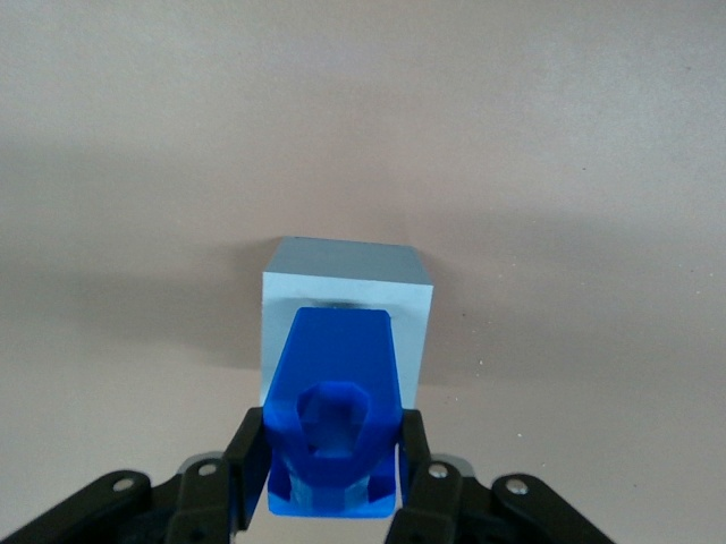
what depth is the point at [268, 328] at
Use m.
Answer: Roughly 0.236 m
what depth is the point at [584, 355] at
Use m.
Answer: Roughly 0.341 m
what depth is the point at [337, 47] at
Use m.
Answer: Roughly 0.263 m
what depth is the point at [177, 362] at
Use m.
Answer: Roughly 0.326 m
what depth is the point at [633, 160] at
Use m.
Answer: Roughly 0.294 m
what depth is the point at [339, 166] at
Use m.
Answer: Roughly 0.286 m
Looking at this photo, what's the depth of the point at [264, 428]? Use m.
Answer: Roughly 0.137 m
